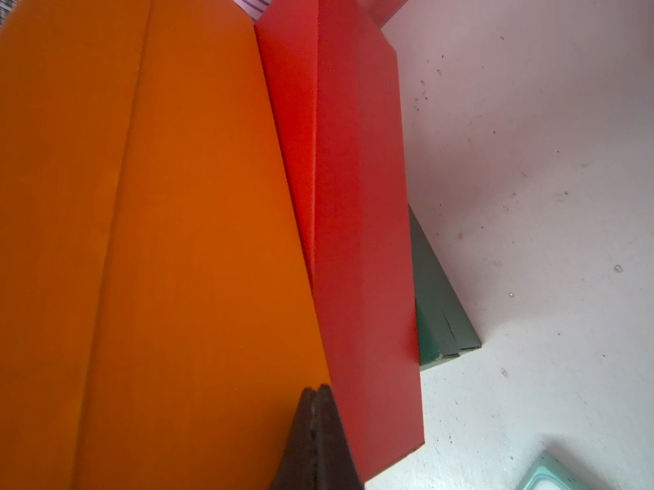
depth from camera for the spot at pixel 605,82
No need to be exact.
Approximately 26 cm.
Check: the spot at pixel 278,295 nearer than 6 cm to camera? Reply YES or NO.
NO
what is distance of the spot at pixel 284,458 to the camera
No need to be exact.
6 cm from the camera.
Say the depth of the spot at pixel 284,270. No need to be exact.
Depth: 12 cm.
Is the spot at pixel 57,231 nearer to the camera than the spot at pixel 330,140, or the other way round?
That would be the spot at pixel 57,231.
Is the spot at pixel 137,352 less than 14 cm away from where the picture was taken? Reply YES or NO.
YES
